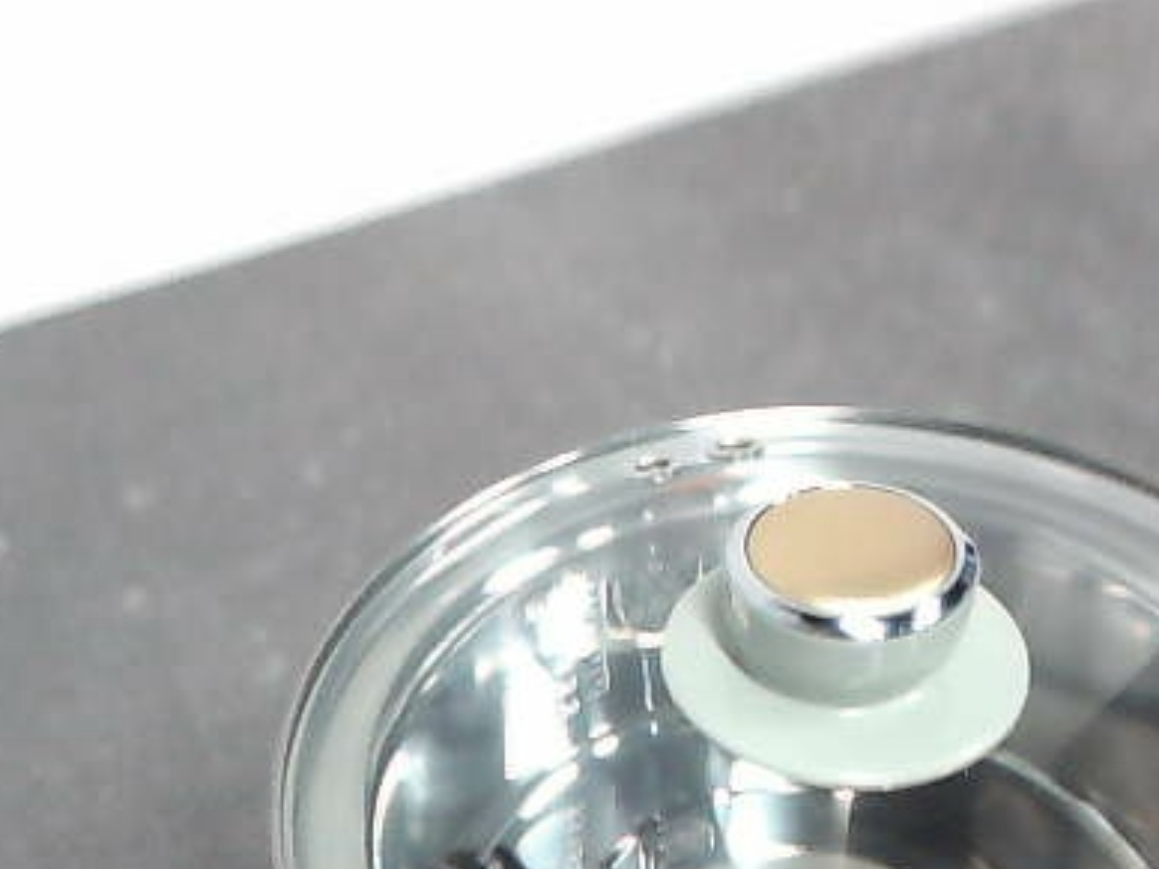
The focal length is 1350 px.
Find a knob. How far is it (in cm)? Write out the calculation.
Position in the image: (852, 598)
Opposite edges: (691, 722), (977, 579)
Apparent size = √((977 − 691)² + (722 − 579)²) = 320 px
Physical size ≈ 5.8 cm
Depth = focal length × physical size ÷ apparent size = 1350 × 5.8 ÷ 320 = 24.5 cm
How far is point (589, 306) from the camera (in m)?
0.704
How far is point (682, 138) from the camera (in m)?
0.831
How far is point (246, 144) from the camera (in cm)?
73.8
